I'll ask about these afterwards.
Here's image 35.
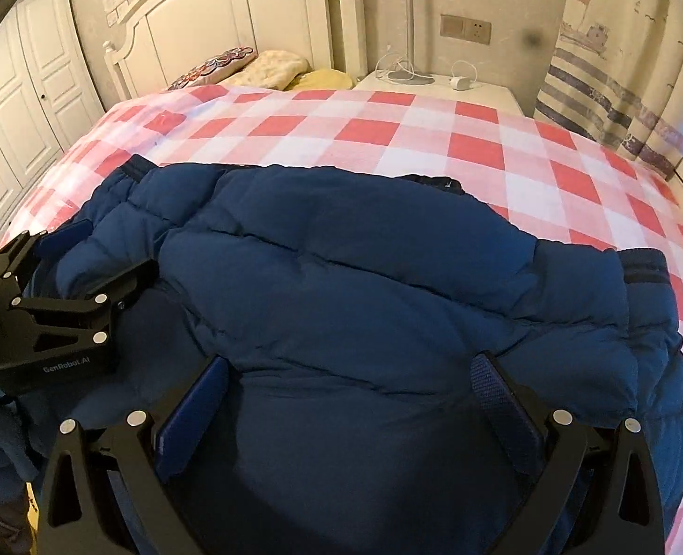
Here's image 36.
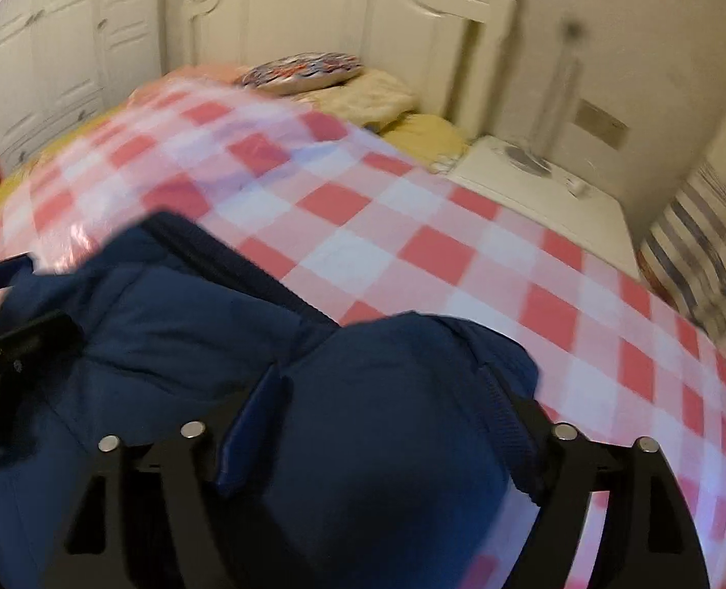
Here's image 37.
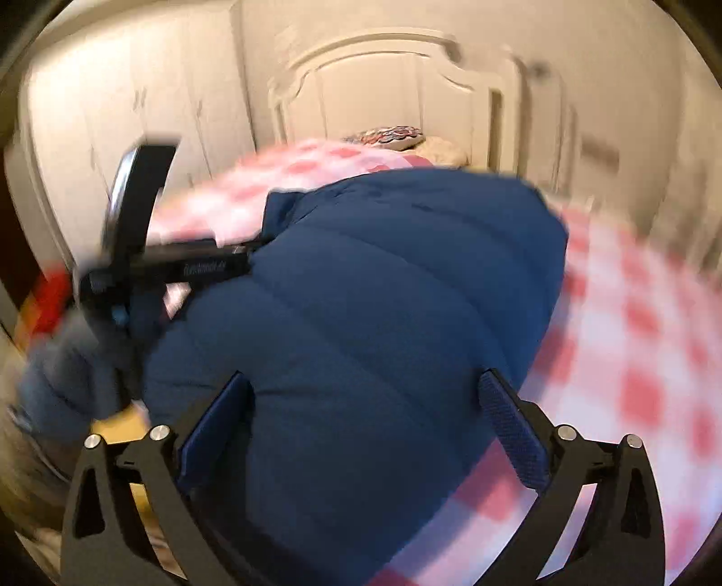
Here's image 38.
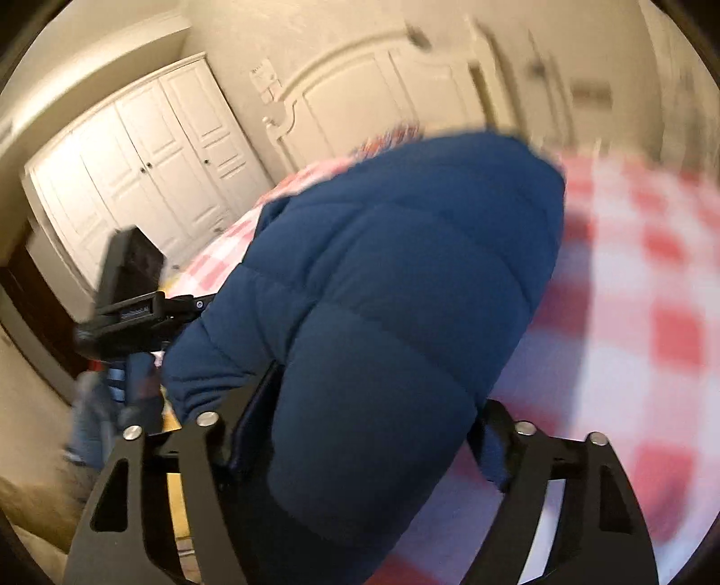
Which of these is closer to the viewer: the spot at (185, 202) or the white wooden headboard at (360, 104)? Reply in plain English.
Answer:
The white wooden headboard at (360, 104), by the look of it.
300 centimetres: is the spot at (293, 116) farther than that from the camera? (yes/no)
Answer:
no
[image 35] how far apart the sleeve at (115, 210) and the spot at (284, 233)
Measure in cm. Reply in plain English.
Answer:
I'd say 15.7 centimetres.
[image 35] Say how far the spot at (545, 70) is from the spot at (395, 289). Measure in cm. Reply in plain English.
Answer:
113.6 centimetres or so.
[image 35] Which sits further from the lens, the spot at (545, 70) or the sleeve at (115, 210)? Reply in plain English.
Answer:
The spot at (545, 70), it's more distant.
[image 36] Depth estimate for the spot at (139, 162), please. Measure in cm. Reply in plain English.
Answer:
The camera is 25.0 centimetres from the spot at (139, 162).
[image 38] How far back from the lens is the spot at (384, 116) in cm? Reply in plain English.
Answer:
It's roughly 116.9 centimetres from the lens.
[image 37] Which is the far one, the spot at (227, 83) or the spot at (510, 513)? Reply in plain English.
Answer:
The spot at (227, 83) is deeper.
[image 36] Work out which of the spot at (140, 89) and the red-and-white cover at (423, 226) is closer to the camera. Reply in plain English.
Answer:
The red-and-white cover at (423, 226) is closer.
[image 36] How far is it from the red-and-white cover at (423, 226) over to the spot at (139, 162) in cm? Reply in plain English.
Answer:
approx 30.9 centimetres
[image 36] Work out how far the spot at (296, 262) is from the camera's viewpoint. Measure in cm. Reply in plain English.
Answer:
Estimated at 25.2 centimetres.
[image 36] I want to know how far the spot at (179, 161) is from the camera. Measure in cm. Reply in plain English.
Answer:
26.9 centimetres.
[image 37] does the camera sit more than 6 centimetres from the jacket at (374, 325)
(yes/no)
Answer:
yes
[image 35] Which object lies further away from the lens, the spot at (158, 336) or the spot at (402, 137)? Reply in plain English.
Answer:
I'd go with the spot at (402, 137).
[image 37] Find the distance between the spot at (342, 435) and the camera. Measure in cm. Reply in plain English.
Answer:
Somewhere near 8.7 centimetres.
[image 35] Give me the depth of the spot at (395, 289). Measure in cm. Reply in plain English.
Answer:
Its depth is about 10.8 centimetres.
